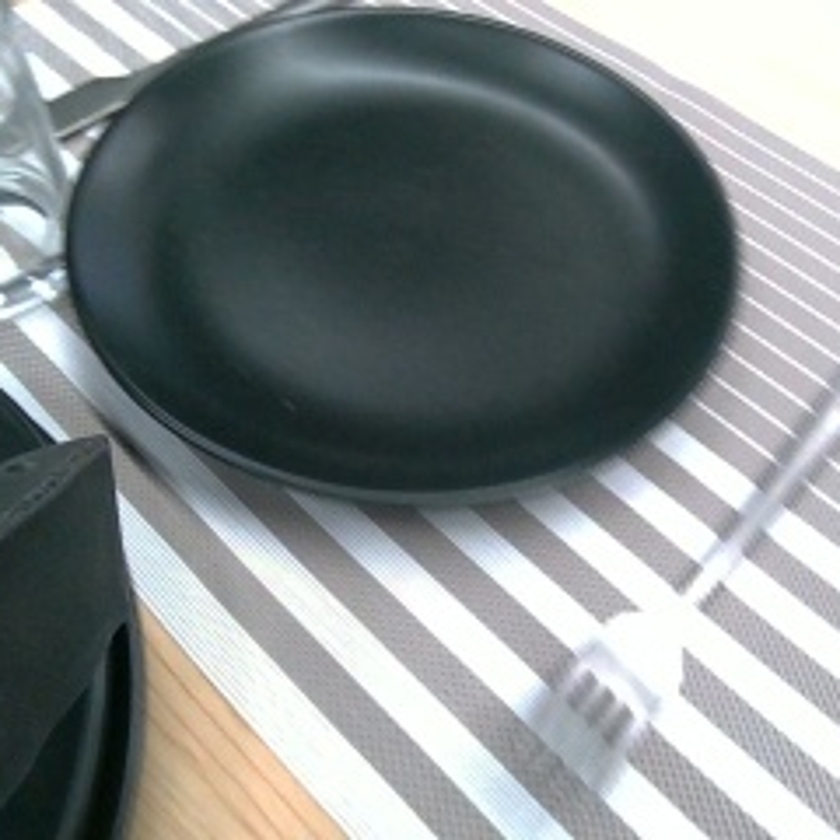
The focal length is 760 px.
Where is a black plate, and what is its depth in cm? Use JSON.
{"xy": [404, 239], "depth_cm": 26.0}
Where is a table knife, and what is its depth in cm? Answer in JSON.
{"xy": [89, 103], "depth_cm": 29.5}
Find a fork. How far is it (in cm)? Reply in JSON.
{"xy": [621, 684], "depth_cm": 19.7}
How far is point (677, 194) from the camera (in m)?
0.26
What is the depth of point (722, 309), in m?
0.23
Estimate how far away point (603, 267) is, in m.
0.26
